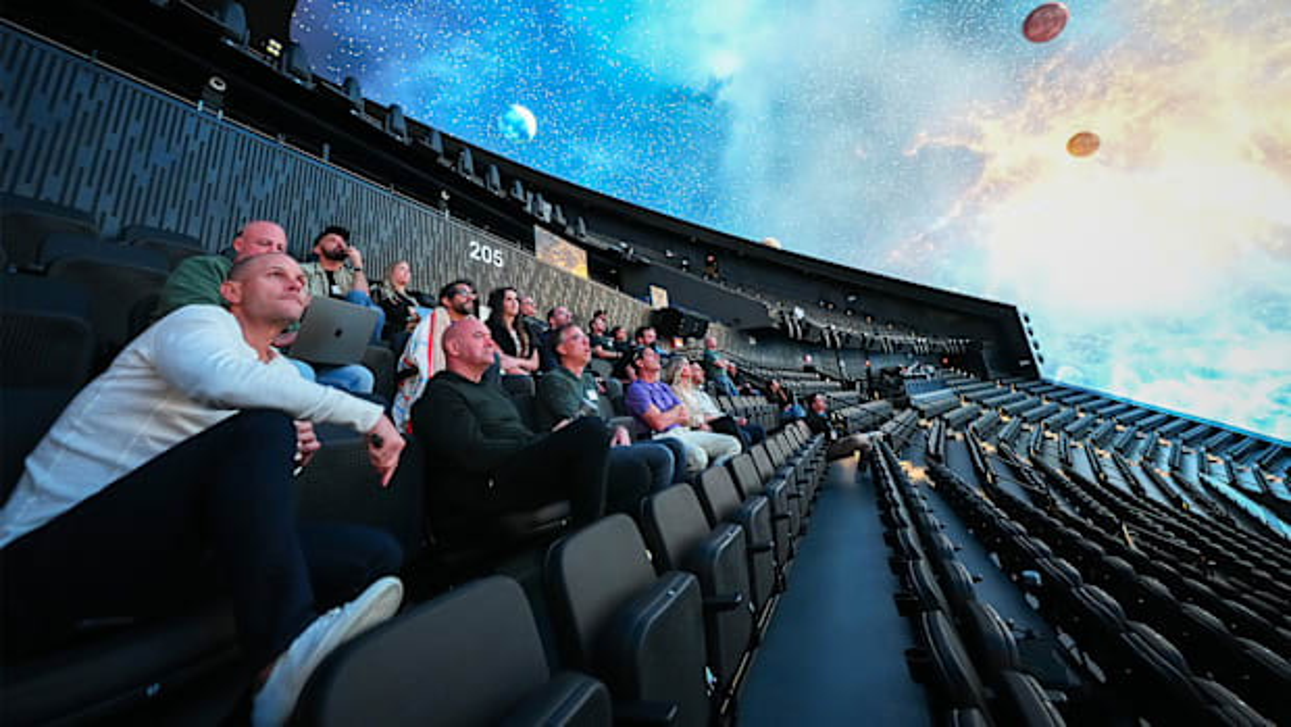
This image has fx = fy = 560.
The seated man in black jacket seen at (x=498, y=446) is approximately 1.9 feet in width.
The black trousers seen at (x=559, y=471) is approximately 1.2 feet in width.
From the lens, the black trousers seen at (x=559, y=471) is about 7.5 feet away.
